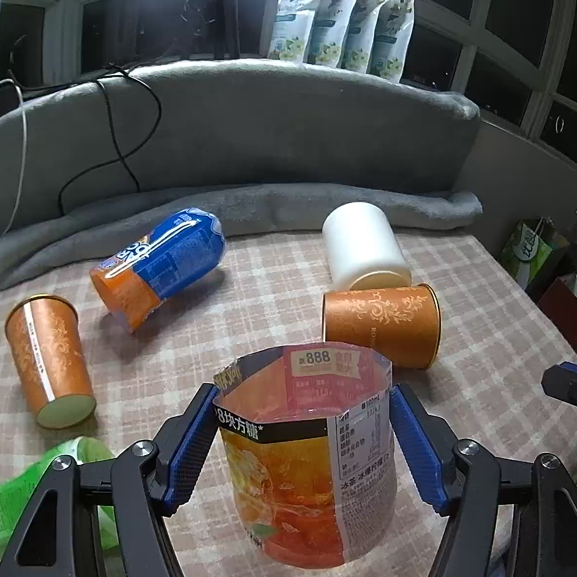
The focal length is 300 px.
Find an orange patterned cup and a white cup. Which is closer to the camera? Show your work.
Orange patterned cup: at (399, 323), depth ≈ 20.7 cm
White cup: at (361, 248), depth ≈ 25.0 cm
Compare the depths: 20.7 < 25.0
Closer to the camera: orange patterned cup
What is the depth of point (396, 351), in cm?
21.1
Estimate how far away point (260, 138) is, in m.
0.303
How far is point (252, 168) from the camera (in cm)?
32.9
